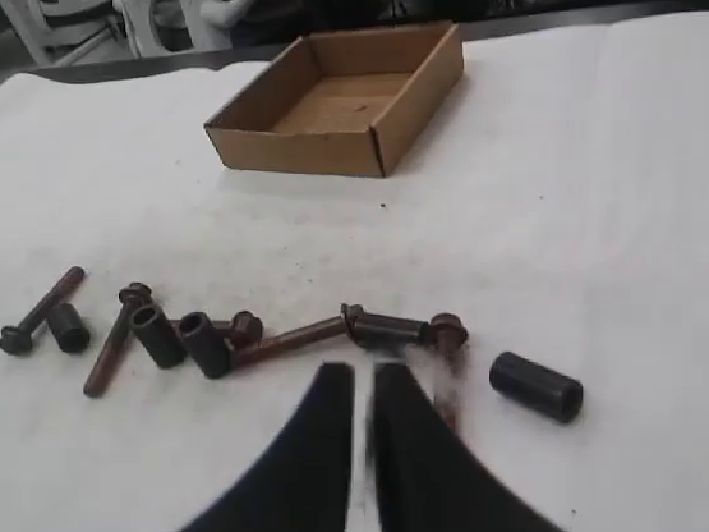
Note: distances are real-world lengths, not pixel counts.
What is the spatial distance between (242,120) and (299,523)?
1.521 feet

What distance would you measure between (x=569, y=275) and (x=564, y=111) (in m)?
0.16

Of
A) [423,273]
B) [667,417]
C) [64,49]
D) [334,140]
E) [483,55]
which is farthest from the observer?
[64,49]

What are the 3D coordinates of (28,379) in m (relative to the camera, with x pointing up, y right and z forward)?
(-0.063, -0.182, 0.363)

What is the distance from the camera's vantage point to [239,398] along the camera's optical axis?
308mm

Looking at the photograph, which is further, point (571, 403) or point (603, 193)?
point (603, 193)

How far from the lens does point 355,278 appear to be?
35.0cm

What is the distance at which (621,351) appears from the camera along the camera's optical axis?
268mm

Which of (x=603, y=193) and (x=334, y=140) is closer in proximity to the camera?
(x=603, y=193)

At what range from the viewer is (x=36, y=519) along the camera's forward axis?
289 millimetres

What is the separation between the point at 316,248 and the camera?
0.38 m

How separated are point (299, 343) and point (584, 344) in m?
0.14

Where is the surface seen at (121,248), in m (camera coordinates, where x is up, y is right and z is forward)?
(0.012, -0.161, 0.441)

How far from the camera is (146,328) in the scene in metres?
0.33

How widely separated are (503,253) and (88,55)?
351.7 centimetres

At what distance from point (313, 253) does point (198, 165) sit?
0.18m

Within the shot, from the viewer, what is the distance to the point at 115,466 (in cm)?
29.9

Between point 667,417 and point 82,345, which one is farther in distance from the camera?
point 82,345

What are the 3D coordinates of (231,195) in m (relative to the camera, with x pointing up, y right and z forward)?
(0.052, -0.089, 0.458)

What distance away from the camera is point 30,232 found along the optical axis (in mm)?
499

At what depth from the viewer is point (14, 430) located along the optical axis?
33.5 cm

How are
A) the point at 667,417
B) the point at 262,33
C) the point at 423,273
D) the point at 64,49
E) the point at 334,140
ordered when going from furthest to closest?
the point at 64,49 > the point at 262,33 > the point at 334,140 > the point at 423,273 > the point at 667,417

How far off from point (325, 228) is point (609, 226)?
16.6 cm
